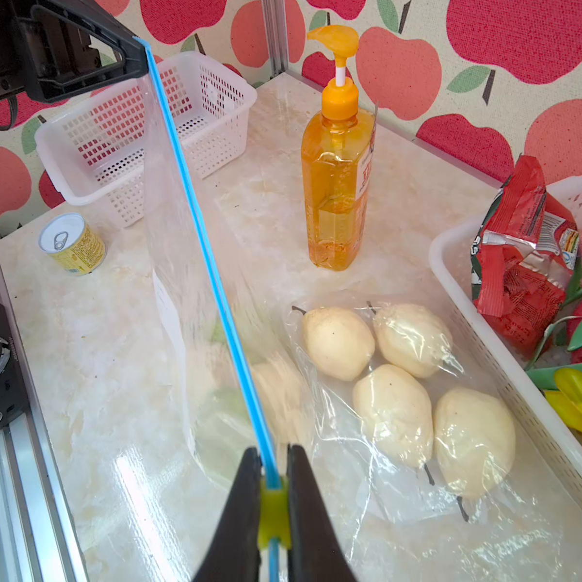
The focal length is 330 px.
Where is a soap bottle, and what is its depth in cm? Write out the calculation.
Pixel: (339, 186)
Edge pixels: (330, 270), (345, 27)
Span in pixels = sqrt((345 - 330)^2 + (270 - 27)^2) = 243 px
Real span: about 26.4 cm
Depth = focal length * real span / span in pixels = 330 * 26.4 / 243 = 35.9 cm
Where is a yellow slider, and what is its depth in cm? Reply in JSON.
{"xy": [274, 509], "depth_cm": 8.2}
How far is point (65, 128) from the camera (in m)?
0.610
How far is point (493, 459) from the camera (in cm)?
28.4
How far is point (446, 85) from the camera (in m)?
0.538
